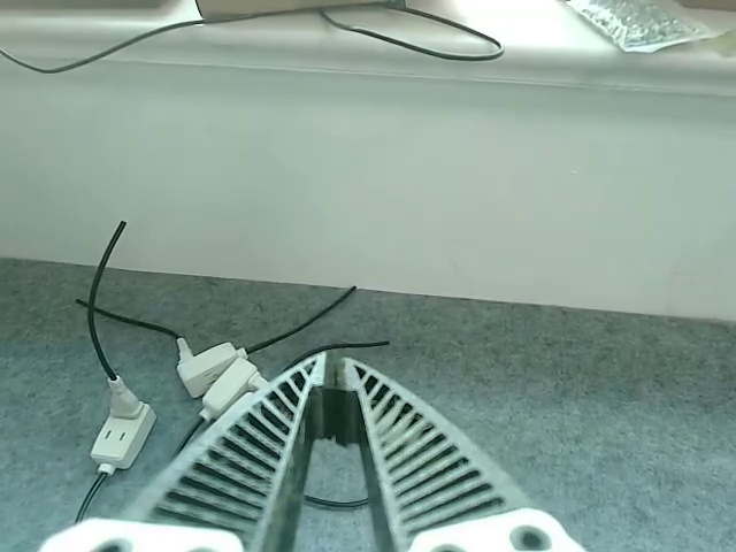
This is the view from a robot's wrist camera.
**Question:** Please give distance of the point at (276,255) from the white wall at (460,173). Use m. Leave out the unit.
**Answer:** 0.20

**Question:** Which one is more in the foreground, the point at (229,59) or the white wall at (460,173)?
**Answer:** point at (229,59)

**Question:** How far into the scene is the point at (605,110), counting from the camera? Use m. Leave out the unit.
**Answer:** 0.36

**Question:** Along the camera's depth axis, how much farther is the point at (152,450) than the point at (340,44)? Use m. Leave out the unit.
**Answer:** 0.09

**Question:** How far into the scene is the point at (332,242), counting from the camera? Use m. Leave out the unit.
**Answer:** 0.49

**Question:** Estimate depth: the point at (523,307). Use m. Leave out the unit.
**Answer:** 0.51

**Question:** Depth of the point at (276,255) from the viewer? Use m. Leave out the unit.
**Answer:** 0.51

